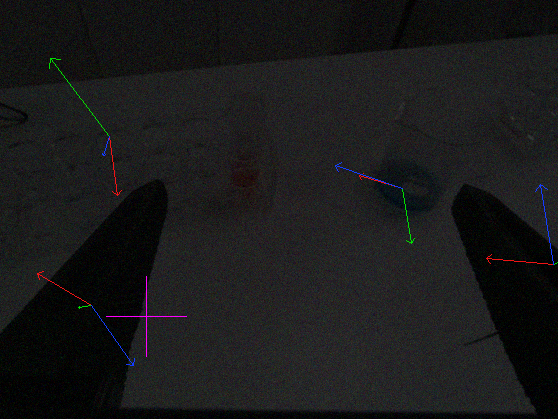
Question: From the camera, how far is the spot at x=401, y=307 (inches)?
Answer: The depth of the spot at x=401, y=307 is 13.2 inches.

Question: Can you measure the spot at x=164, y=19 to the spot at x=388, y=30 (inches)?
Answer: In the real scene, the spot at x=164, y=19 and the spot at x=388, y=30 are separated by 28.5 inches, point to point.

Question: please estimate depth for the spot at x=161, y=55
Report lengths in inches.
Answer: The camera sees the spot at x=161, y=55 at a depth of 48.2 inches.

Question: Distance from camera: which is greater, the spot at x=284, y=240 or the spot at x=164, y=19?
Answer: Out of the spot at x=284, y=240 and the spot at x=164, y=19, the one further from the camera is the spot at x=164, y=19.

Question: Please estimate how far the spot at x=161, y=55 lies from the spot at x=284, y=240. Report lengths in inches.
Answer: The estimated distance from the spot at x=284, y=240 to the spot at x=161, y=55 is 42.8 inches.

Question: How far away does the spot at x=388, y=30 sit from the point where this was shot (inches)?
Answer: The spot at x=388, y=30 lies at roughly 49.1 inches from the camera.

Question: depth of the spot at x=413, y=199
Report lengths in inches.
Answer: The photo places the spot at x=413, y=199 at a depth of 15.1 inches.

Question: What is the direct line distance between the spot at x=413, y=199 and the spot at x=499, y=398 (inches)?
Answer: The direct distance between the spot at x=413, y=199 and the spot at x=499, y=398 works out to 7.3 inches.

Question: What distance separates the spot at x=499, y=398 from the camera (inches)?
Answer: The estimated depth of the spot at x=499, y=398 from the camera is 11.7 inches.

